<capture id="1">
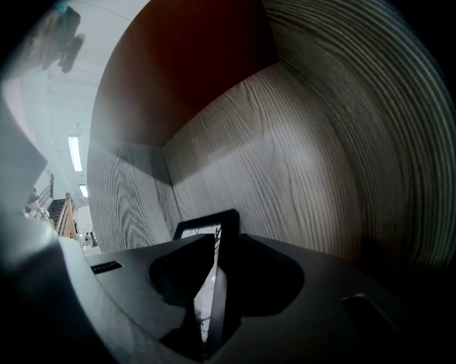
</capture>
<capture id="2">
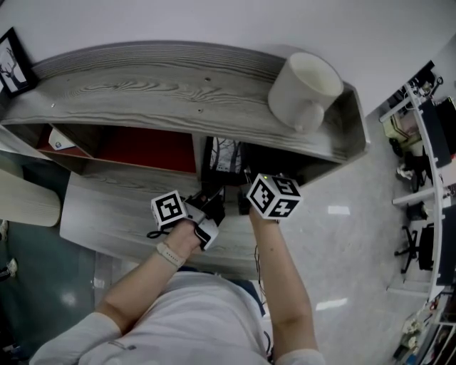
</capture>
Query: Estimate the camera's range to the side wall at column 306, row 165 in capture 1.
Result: 9.8 centimetres.
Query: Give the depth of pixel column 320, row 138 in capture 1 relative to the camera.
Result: 8.8 centimetres.
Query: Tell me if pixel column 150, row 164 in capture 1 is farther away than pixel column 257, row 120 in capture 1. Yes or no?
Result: Yes.
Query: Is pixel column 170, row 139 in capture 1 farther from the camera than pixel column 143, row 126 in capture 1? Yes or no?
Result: Yes.
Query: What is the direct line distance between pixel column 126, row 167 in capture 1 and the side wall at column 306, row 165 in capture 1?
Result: 24.4 centimetres.
